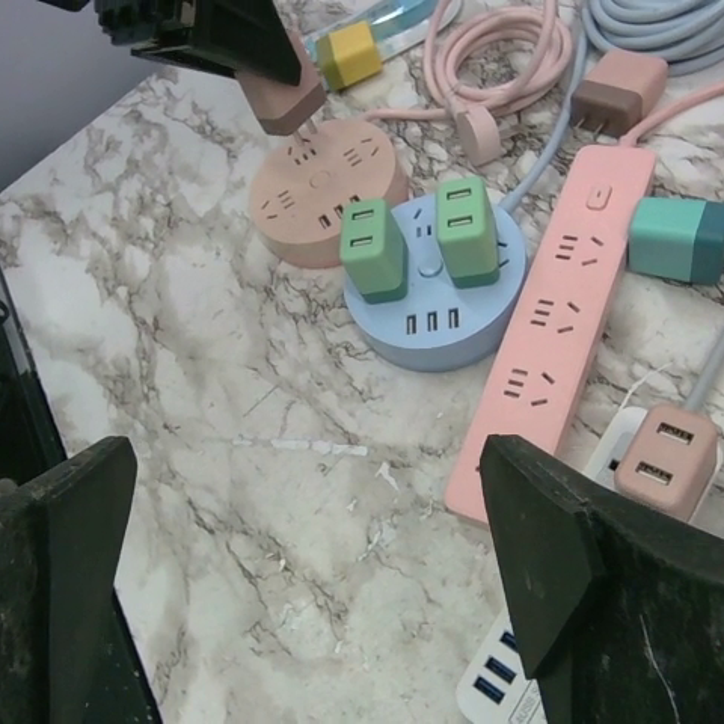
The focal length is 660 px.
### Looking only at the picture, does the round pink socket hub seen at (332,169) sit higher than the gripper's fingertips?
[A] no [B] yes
[B]

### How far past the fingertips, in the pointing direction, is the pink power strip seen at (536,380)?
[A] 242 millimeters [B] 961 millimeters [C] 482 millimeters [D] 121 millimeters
[D]

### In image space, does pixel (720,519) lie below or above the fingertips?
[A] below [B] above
[A]

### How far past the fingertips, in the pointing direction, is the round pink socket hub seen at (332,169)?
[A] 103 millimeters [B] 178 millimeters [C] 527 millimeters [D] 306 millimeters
[D]

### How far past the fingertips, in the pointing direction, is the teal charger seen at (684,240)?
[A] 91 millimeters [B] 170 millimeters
[B]

